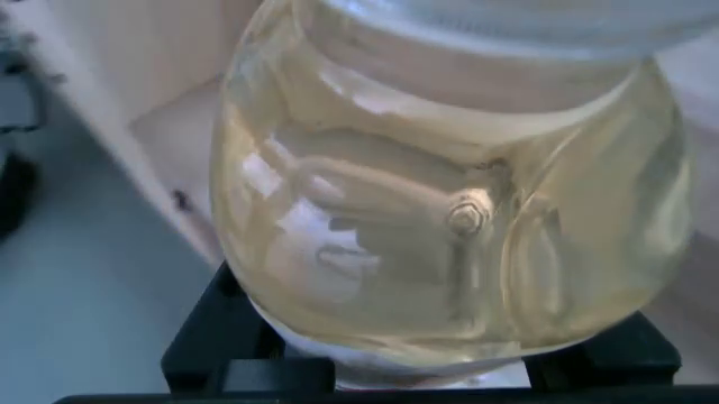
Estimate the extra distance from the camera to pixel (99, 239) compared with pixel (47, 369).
229 mm

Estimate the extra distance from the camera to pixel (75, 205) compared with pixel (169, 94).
655 mm

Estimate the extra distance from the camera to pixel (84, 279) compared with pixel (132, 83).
549 mm

